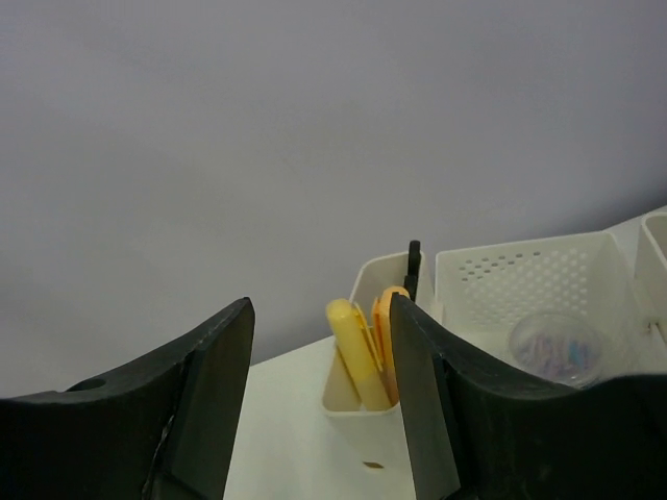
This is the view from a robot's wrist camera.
Along the viewing direction, how far away is the perforated bin located at [521, 276]? Answer: 31.3 cm
Which of these two is further from the camera: the surface at [82, 294], the yellow marker located at [354, 349]? Answer: the surface at [82, 294]
How far away does the surface at [326, 292] sit from the point where this was shot? Answer: 42.1 cm
From this vantage point, how far off is the surface at [474, 43]? Answer: 31.7 cm
Which is the more distant of the surface at [32, 143] and the surface at [31, 356]? Answer: the surface at [31, 356]
camera to the surface at [72, 210] distance pls Answer: 33.5 cm
At what distance from the camera does the surface at [541, 122] appear? Answer: 36.1 cm
